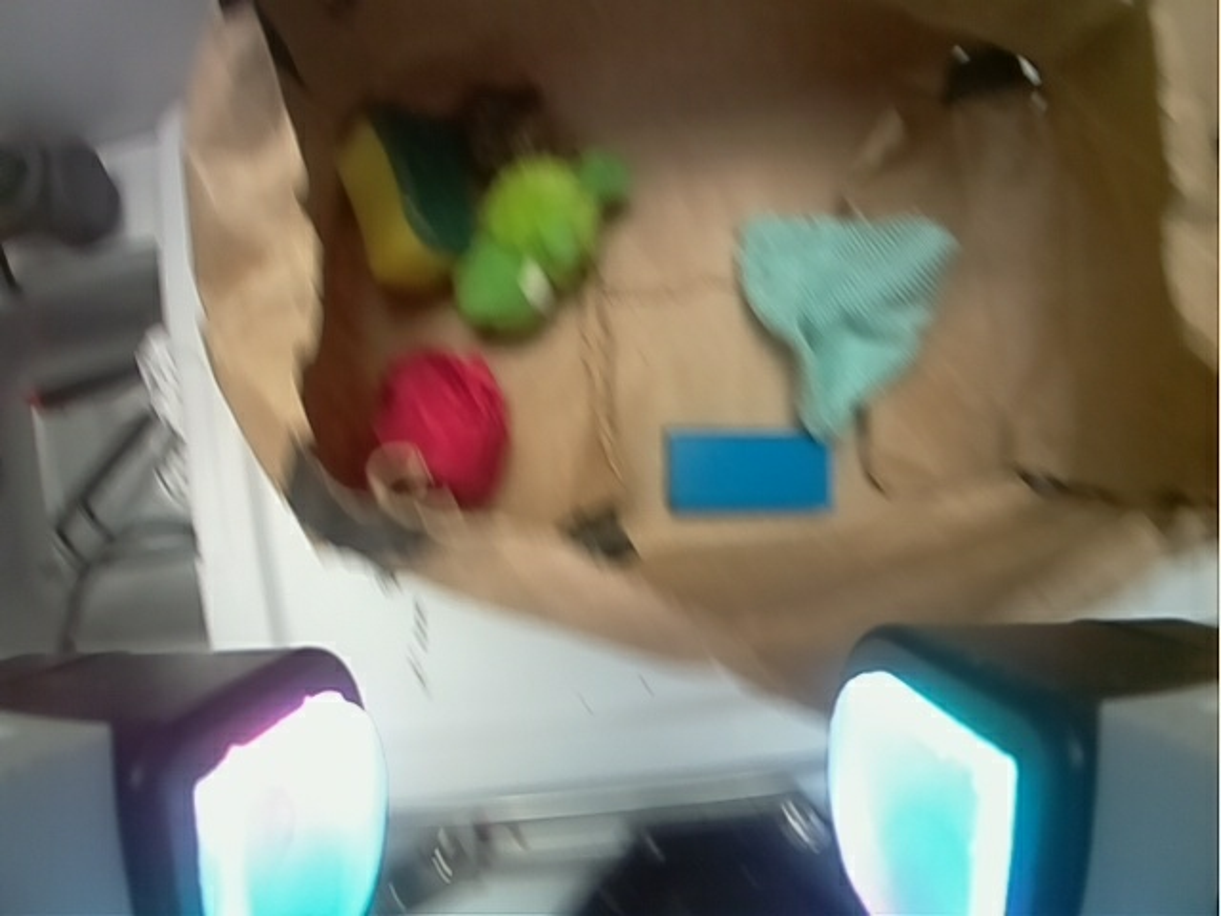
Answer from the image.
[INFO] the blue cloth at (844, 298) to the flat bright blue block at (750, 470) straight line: 2.8 inches
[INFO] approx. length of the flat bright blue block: 2.5 inches
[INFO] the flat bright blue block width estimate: 1.2 inches
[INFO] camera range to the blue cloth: 8.8 inches
